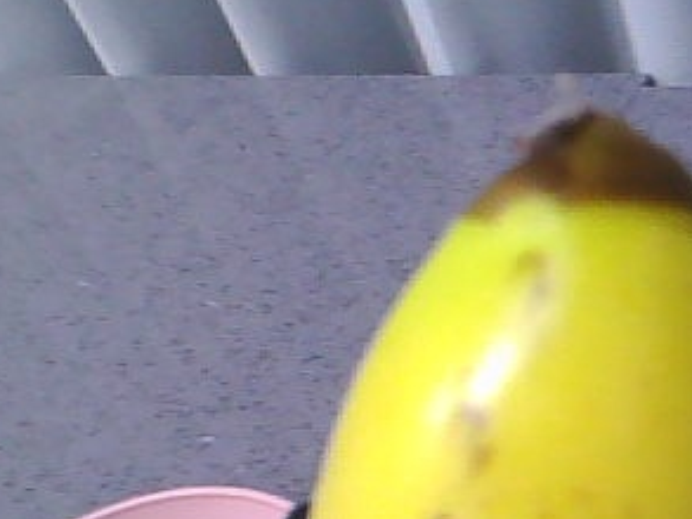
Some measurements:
(1) From where the camera stands, is the point at <447, 463> or the point at <76, 371> closer? Return JSON.
Solution: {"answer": "point at <447, 463>"}
(2) Need depth of the point at <381, 206> from the camera. Report lengths in millimetres. Return JSON.
Solution: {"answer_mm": 586}
(3) Which of these two is further from the camera: the point at <171, 487>, the point at <20, 430>? Return JSON.
Solution: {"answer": "point at <20, 430>"}
(4) Assess if the point at <197, 258> is at a larger distance from the camera than the point at <303, 402>. Return JSON.
Solution: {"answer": true}
(5) how far apart the point at <447, 463> and the point at <76, 371>
Report lengths in millimetres. Return JSON.
Solution: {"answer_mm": 523}
(6) Please give distance of the point at <171, 487> from the point at <381, 206>. Report lengths in millimetres. Return JSON.
Solution: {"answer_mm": 181}
(7) Please determine how far apart the point at <20, 430> and the point at <197, 258> are. Report lengths in millimetres. Return JSON.
Solution: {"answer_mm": 121}
